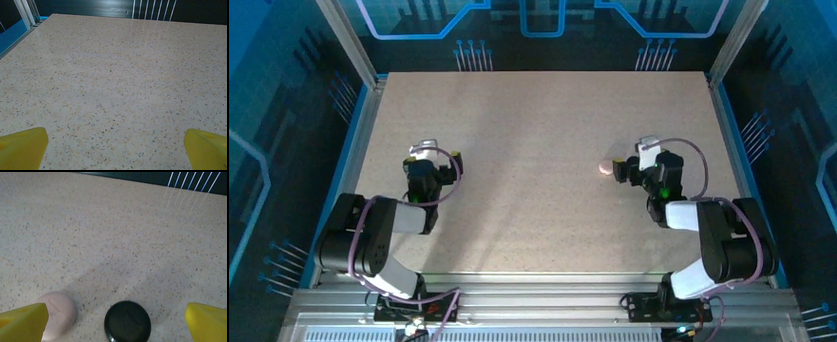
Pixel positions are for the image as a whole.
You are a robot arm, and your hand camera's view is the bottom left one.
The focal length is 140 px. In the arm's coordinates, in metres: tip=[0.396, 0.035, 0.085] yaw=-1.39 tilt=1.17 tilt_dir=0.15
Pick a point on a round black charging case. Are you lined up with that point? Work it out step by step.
Round black charging case: pixel (127, 322)
Spot straight below the gripper: (112, 330)
Gap right in the image ≈ 0.017 m
Gap up in the image ≈ 0.007 m
Image right, in the arm's axes = (cos(yaw), sin(yaw)) = (cos(-1.39), sin(-1.39)) = (0.180, -0.984)
Image up, in the arm's axes = (-sin(yaw), cos(yaw)) = (0.984, 0.180)
Move = gap right · image right + gap up · image up = 0.017 · (0.180, -0.984) + 0.007 · (0.984, 0.180) = (0.010, -0.015) m
Goal = tip + move = (0.396, 0.035) + (0.010, -0.015) = (0.406, 0.020) m
Length of the move = √(0.010² + (-0.015)²) = 0.018 m
Lined up (within 0.02 m)? 0.018 < 0.02, so yes
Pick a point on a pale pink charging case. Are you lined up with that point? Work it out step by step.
Pale pink charging case: pixel (58, 312)
Spot straight below the gripper: (112, 330)
Gap right in the image ≈ -0.056 m
Gap up in the image ≈ 0.017 m
Image right, in the arm's axes = (cos(yaw), sin(yaw)) = (cos(-1.39), sin(-1.39)) = (0.180, -0.984)
Image up, in the arm's axes = (-sin(yaw), cos(yaw)) = (0.984, 0.180)
Move = gap right · image right + gap up · image up = -0.056 · (0.180, -0.984) + 0.017 · (0.984, 0.180) = (0.007, 0.058) m
Goal = tip + move = (0.396, 0.035) + (0.007, 0.058) = (0.403, 0.093) m
Length of the move = √(0.007² + 0.058²) = 0.058 m
Lined up (within 0.02 m)? 0.058 ≥ 0.02, so no
